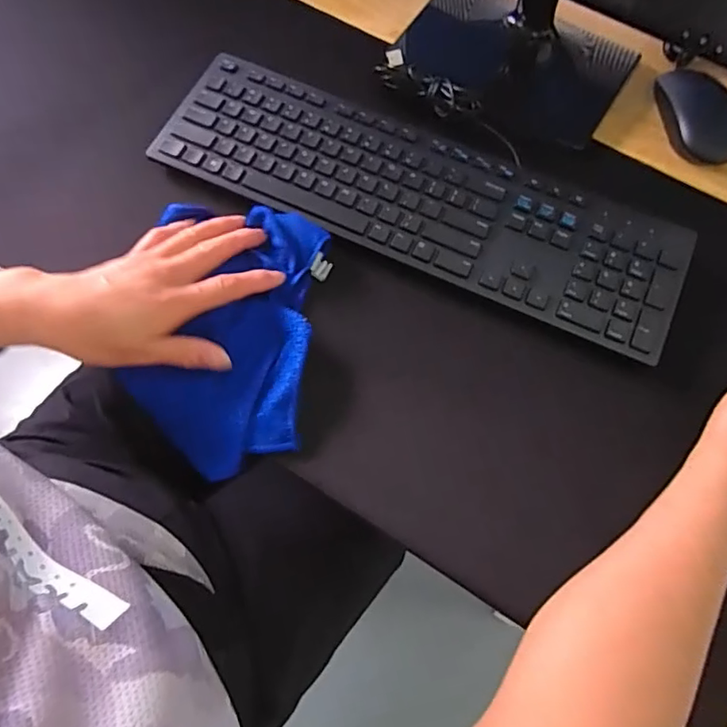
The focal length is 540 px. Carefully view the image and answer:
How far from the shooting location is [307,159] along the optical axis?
449mm

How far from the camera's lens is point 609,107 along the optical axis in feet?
1.647

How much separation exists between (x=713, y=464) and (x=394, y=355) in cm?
22.0

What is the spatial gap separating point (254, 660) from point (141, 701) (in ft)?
0.898

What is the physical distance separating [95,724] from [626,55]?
65.9 cm

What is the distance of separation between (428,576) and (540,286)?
802 mm

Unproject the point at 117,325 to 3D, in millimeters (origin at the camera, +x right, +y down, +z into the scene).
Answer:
(-163, -25, 355)

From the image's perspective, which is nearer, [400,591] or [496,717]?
[496,717]

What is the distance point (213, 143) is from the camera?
0.453 metres

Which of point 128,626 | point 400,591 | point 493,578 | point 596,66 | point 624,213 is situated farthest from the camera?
point 400,591

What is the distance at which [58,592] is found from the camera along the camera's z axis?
0.850 feet

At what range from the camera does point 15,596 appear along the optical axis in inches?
9.76

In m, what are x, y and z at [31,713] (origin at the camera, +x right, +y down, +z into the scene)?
(-0.124, 0.131, 0.200)

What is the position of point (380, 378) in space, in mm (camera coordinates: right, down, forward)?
(13, 11, 409)

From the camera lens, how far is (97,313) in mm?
349

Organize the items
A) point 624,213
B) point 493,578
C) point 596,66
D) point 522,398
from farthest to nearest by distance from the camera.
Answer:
1. point 596,66
2. point 624,213
3. point 522,398
4. point 493,578

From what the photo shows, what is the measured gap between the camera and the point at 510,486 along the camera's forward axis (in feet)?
1.240

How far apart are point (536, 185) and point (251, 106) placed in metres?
0.252

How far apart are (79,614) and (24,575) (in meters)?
0.035

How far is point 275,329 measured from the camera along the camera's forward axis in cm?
40.6

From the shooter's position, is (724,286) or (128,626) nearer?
(128,626)

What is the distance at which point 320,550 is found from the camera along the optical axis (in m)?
0.533

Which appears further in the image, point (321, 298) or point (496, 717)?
point (321, 298)
